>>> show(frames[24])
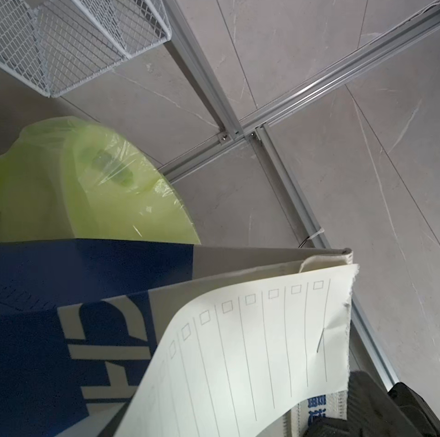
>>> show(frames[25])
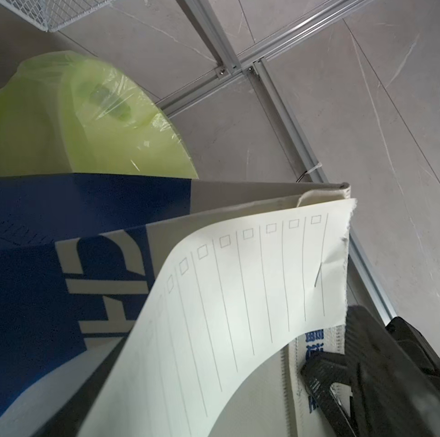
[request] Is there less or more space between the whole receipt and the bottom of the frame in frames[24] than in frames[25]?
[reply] Less
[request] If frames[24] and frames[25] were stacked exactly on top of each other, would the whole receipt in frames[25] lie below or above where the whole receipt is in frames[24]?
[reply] Above
